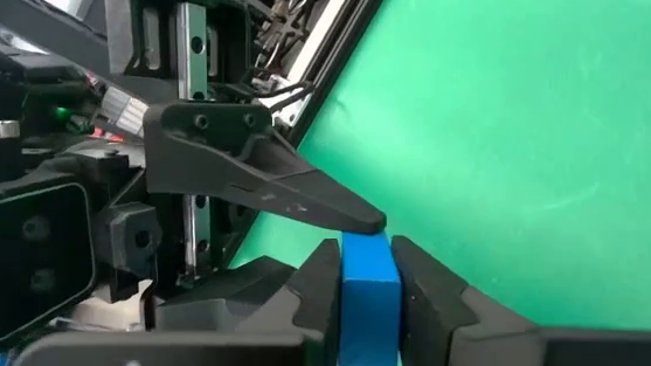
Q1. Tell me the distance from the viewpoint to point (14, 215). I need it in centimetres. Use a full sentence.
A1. The camera sees point (14, 215) at a depth of 11.4 cm.

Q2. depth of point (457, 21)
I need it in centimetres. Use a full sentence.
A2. The camera sees point (457, 21) at a depth of 32.8 cm.

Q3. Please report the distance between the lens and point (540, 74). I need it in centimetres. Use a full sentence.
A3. The distance between the lens and point (540, 74) is 24.0 cm.

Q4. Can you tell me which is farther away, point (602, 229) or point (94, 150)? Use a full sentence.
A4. Of point (602, 229) and point (94, 150), the one with the larger depth is point (602, 229).

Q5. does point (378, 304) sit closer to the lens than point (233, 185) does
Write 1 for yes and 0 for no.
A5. 1

